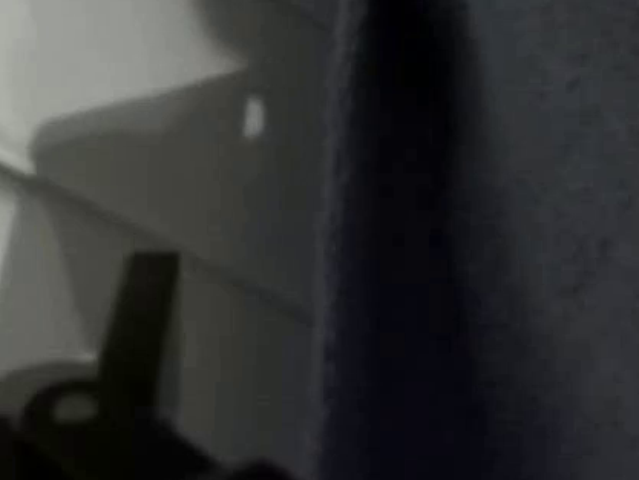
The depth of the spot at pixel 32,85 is 0.188 m.
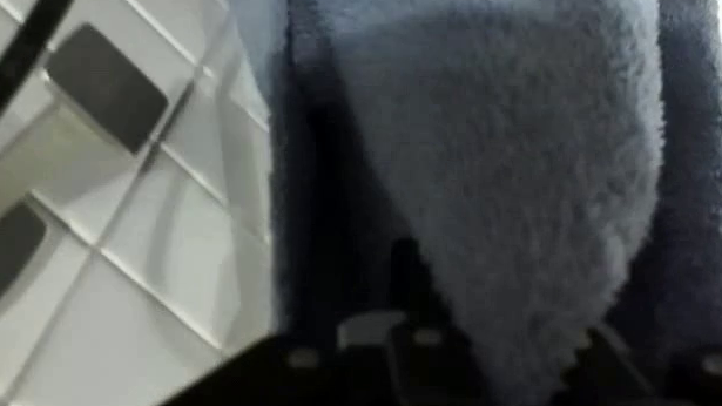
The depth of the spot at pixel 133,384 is 0.284 m.
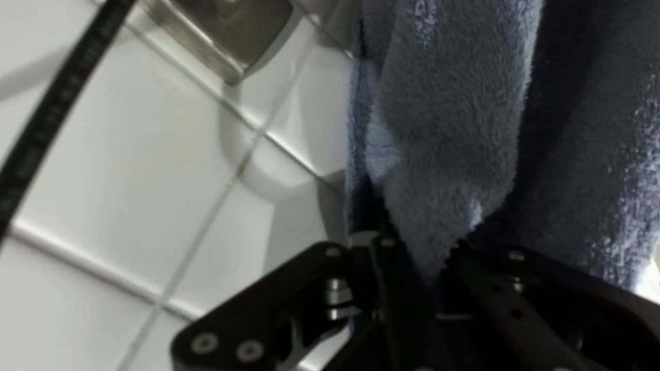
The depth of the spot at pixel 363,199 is 0.151 m.
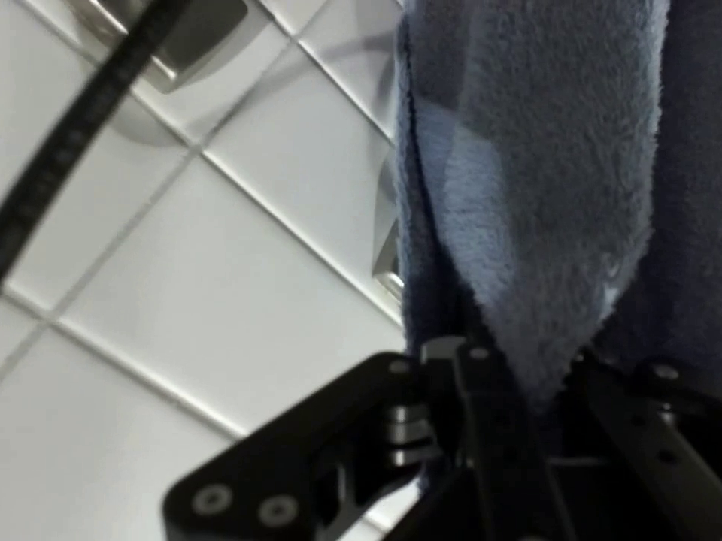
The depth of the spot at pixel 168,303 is 0.188 m.
